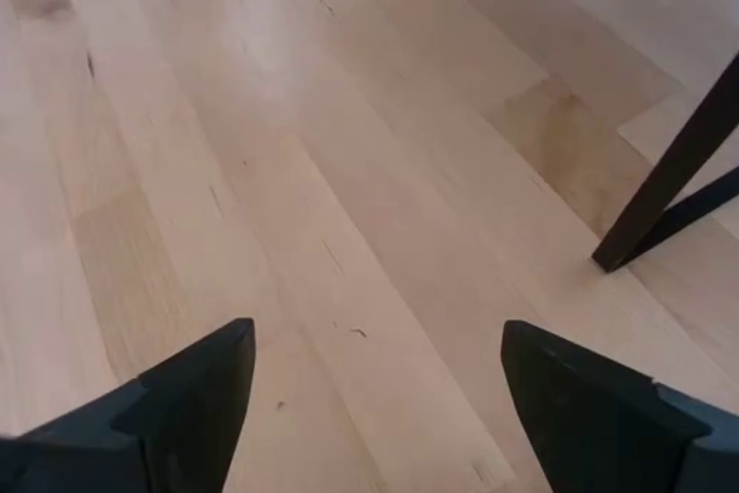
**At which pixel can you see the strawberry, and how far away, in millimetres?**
This image doesn't seem to have a strawberry in it.

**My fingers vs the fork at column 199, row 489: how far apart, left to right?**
I can't tell, because I don't see any fork.

